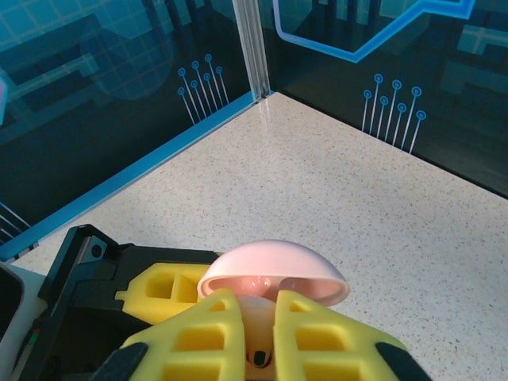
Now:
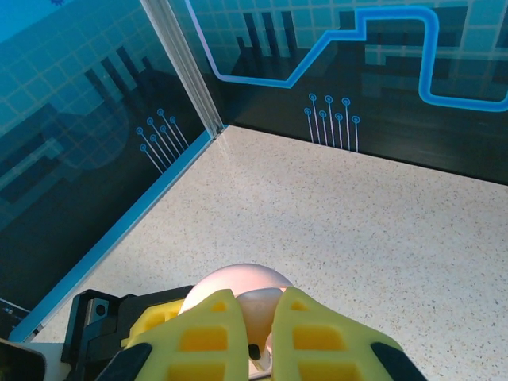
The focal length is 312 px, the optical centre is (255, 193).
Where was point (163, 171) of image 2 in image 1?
[195, 121]
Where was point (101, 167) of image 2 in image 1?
[133, 100]
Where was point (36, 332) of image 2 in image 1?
[31, 247]
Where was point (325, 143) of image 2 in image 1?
[376, 135]
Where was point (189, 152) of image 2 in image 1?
[227, 109]
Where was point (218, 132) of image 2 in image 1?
[263, 96]
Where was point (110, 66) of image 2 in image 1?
out of view
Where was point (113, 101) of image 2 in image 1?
[161, 32]
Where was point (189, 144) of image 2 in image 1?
[229, 101]
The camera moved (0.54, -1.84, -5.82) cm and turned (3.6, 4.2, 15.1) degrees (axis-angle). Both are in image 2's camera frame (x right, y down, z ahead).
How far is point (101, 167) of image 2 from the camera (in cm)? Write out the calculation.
Same point in image 1: (133, 100)
Lens distortion: small
Without the rotation = (133, 100) rotated by (-3.6, -4.2, -15.1) degrees = (90, 156)
Disparity in x = 90 − 101 = -11 px
Pixels from centre = 90 − 255 = -165 px
Depth = (focal length × move right − pixels from centre × move ahead) ÷ disparity = (312 × 0.54 − (-165) × (-5.82)) ÷ (-11) = (168.48 − 960.3) ÷ (-11) = -791.82 ÷ (-11) = 72.0 cm
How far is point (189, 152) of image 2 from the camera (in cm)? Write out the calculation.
Same point in image 1: (227, 109)
Lens distortion: small
Without the rotation = (227, 109) rotated by (-3.6, -4.2, -15.1) degrees = (186, 142)
Disparity in y = 142 − 152 = -10 px
Pixels from centre = 142 − 193 = -51 px
Depth = (focal length × move down − pixels from centre × move ahead) ÷ disparity = (312 × (-1.84) − (-51) × (-5.82)) ÷ (-10) = (-574.08 − 296.82) ÷ (-10) = -870.9 ÷ (-10) = 87.1 cm
